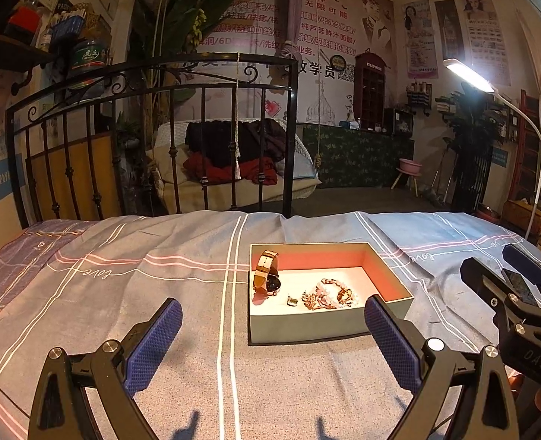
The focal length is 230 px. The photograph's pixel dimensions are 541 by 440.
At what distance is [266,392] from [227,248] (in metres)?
0.277

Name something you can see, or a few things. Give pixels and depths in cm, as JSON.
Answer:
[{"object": "red inner wall", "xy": [378, 272], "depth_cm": 31.8}, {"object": "tan strap", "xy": [263, 274], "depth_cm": 28.8}, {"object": "black iron bed rail", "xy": [173, 150], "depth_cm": 74.8}, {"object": "bedspread", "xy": [125, 279], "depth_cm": 29.9}, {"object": "small earring", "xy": [292, 301], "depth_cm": 29.7}]

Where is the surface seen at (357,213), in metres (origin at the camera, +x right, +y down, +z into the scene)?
(0.233, -0.020, 0.585)

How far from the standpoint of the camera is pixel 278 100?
245.3 cm

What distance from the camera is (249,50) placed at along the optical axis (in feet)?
6.848

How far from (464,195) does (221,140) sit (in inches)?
102.98

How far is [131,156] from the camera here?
1.878m

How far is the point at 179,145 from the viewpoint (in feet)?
5.189

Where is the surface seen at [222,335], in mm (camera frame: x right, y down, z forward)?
(-55, 132, 235)

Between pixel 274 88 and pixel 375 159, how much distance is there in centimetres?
230.2

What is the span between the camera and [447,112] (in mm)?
2062

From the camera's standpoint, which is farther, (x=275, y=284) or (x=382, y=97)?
(x=382, y=97)

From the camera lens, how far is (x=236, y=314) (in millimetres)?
272

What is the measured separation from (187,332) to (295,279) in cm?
18.0

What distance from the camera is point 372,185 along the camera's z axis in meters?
2.760

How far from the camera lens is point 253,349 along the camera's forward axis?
219 mm

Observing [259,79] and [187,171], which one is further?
[259,79]

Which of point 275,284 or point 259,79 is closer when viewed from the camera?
point 275,284
